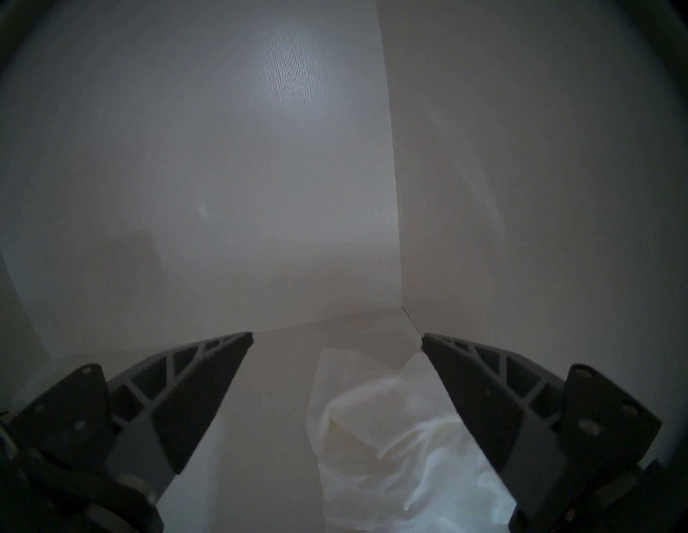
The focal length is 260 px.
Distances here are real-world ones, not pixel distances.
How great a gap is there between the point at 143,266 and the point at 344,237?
0.399m

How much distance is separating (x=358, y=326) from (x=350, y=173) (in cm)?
29.5

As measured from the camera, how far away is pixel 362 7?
0.349 metres

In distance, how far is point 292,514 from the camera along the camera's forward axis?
23.0cm

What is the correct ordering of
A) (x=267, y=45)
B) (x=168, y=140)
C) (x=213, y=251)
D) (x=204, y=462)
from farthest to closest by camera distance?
1. (x=213, y=251)
2. (x=168, y=140)
3. (x=267, y=45)
4. (x=204, y=462)

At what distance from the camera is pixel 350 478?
0.190m

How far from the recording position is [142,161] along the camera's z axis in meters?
0.405

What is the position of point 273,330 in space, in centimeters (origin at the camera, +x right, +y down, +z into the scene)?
(-14.3, 14.6, 55.8)

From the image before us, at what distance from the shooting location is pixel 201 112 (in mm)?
390

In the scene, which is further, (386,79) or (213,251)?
(213,251)

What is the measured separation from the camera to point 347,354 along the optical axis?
43.9 cm

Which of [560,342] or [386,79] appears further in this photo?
[386,79]

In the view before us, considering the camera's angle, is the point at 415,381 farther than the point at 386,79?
No

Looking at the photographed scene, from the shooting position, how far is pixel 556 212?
0.529 feet

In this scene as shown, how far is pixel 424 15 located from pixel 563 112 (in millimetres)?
220

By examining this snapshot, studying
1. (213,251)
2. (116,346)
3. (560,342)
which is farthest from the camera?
(116,346)

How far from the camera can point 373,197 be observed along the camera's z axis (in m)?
0.469

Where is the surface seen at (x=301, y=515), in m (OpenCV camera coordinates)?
(-0.041, 0.265, 0.229)

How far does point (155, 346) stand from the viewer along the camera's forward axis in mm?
544

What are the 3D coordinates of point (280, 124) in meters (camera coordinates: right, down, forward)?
(-0.097, -0.225, 0.411)

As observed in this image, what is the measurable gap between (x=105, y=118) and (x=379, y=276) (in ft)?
1.931

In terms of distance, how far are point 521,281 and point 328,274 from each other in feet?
1.180

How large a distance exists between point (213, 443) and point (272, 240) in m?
0.337
